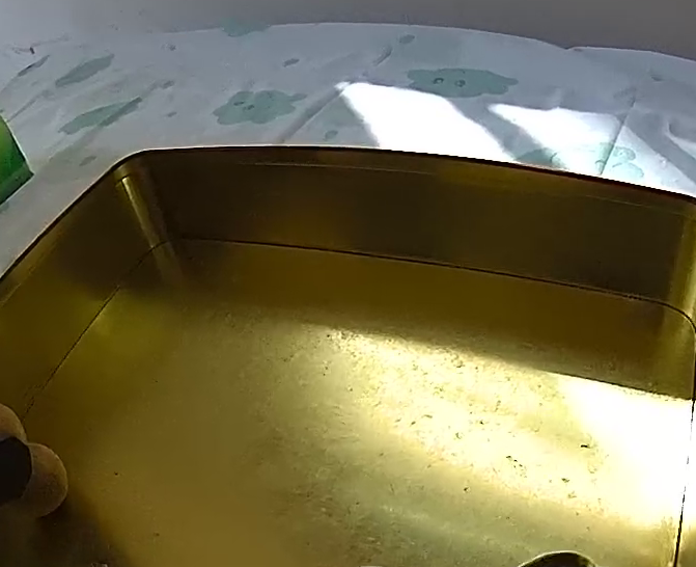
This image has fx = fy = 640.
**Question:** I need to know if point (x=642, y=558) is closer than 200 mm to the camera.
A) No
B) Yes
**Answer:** B)

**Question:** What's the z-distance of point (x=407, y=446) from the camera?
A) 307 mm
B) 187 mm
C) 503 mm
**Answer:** B)

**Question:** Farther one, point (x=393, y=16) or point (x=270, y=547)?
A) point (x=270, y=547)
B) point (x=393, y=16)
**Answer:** B)

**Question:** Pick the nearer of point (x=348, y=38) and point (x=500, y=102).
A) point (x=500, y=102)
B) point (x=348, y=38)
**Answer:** A)

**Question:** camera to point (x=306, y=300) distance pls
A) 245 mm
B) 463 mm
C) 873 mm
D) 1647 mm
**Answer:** A)

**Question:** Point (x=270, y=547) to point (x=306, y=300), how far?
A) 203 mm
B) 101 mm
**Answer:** B)

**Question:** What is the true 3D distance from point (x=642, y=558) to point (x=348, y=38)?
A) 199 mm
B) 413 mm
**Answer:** B)

